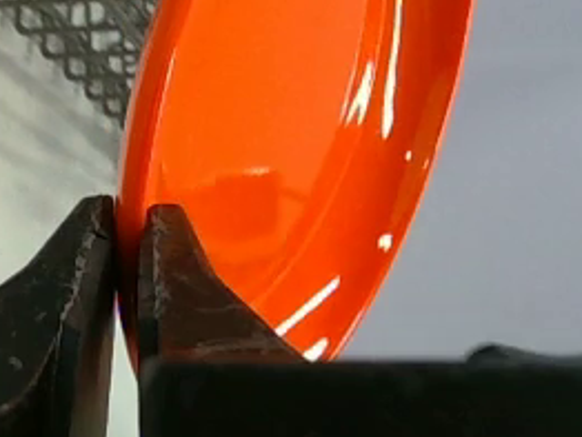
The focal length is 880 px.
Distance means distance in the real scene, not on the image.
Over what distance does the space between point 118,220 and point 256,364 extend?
9.7cm

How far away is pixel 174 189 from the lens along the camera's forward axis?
0.565ft

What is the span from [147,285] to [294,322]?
0.12 m

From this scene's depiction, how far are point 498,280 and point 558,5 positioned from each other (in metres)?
0.30

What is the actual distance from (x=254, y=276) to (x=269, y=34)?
59mm

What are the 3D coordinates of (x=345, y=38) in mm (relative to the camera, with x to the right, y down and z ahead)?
(13, -45, 218)

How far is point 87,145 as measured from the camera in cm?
45.7

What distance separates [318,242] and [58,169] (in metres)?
0.23

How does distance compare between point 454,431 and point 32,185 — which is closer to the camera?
point 454,431

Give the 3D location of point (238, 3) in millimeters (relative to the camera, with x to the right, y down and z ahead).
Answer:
(-10, -43, 171)

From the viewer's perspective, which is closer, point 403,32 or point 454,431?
point 454,431

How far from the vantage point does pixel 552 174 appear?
37.15 inches

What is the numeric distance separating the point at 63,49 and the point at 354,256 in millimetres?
234

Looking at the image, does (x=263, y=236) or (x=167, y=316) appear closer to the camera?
(x=167, y=316)

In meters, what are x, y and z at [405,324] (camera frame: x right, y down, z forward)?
(0.114, 0.108, 0.942)

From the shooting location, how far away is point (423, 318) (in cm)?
94.0

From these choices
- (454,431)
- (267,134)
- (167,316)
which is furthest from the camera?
(267,134)

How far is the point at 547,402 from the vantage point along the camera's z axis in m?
0.04

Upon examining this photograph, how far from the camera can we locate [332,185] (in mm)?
232

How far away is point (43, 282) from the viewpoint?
0.333 feet

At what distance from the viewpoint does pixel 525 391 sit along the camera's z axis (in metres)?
0.04

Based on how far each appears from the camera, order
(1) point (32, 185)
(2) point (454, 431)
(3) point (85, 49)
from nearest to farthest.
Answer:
(2) point (454, 431), (1) point (32, 185), (3) point (85, 49)

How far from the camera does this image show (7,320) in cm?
8.9
